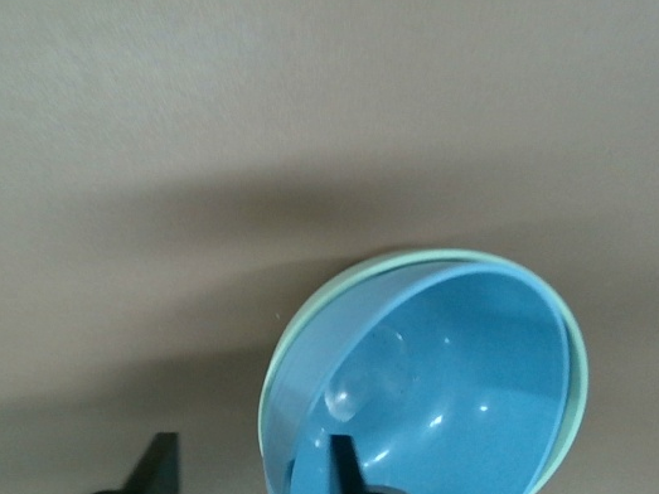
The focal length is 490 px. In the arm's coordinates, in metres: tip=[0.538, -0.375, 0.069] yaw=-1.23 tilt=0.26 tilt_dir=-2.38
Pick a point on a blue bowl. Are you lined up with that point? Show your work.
Blue bowl: pixel (435, 362)
Going straight down, the gripper lands at: (248, 407)
Error right in the picture ~ 0.089 m
Error up in the picture ~ -0.002 m
Picture right, in the arm's axes = (cos(yaw), sin(yaw)) = (cos(-1.23), sin(-1.23)) = (0.334, -0.942)
Picture up, in the arm's axes = (-sin(yaw), cos(yaw)) = (0.942, 0.334)
Move = error right * picture right + error up * picture up = 0.089 * (0.334, -0.942) + (-0.002) * (0.942, 0.334) = (0.028, -0.085) m
Target = tip + move = (0.538, -0.375) + (0.028, -0.085) = (0.566, -0.460) m
Length of the move = sqrt(0.028**2 + (-0.085)**2) = 0.089 m
Lined up (within 0.02 m)? 0.089 >= 0.02, so no
